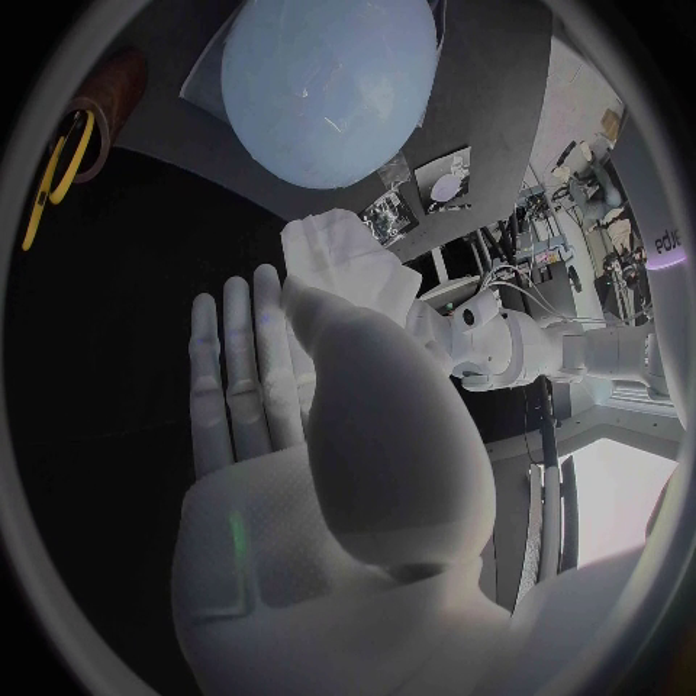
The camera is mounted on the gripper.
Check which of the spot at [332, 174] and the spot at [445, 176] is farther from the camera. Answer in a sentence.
Of the spot at [332, 174] and the spot at [445, 176], the one farther from the camera is the spot at [445, 176].
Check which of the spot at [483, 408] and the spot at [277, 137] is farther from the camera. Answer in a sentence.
Of the spot at [483, 408] and the spot at [277, 137], the one farther from the camera is the spot at [483, 408].
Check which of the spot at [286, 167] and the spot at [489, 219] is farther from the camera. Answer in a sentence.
Of the spot at [286, 167] and the spot at [489, 219], the one farther from the camera is the spot at [489, 219].
